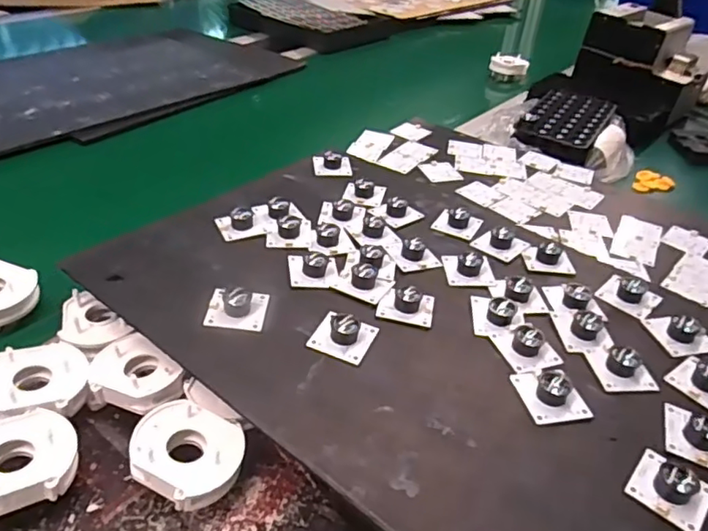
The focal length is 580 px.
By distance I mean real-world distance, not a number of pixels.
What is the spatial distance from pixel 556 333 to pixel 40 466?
1.253 ft

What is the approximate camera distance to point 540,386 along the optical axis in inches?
16.30

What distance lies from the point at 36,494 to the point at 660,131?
3.268ft

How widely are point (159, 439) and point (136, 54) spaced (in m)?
0.882

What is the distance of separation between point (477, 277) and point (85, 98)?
68.6 centimetres

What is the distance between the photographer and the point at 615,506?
35.4 centimetres

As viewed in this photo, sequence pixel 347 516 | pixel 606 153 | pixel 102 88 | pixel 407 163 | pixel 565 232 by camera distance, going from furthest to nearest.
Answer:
pixel 102 88 → pixel 606 153 → pixel 407 163 → pixel 565 232 → pixel 347 516

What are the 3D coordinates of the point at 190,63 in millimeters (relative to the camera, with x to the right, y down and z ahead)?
(-291, -359, 1023)

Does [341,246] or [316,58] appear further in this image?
[316,58]

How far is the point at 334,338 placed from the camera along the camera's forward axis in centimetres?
43.2

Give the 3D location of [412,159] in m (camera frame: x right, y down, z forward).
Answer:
(0.072, -0.132, 0.731)

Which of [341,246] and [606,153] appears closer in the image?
[341,246]

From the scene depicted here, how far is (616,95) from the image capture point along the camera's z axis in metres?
0.930

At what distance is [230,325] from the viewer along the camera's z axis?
1.436ft

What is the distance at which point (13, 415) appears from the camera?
38.1cm

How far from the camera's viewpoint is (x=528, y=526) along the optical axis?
0.334m

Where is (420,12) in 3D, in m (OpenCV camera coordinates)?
(0.156, -0.599, 1.379)

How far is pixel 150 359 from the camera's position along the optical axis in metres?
0.440

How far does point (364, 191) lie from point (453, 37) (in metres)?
0.968

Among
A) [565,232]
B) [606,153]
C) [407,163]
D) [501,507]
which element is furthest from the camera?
[606,153]

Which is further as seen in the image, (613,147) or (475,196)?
(613,147)

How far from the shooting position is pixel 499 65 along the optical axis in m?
1.118

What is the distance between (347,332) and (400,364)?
0.149 feet
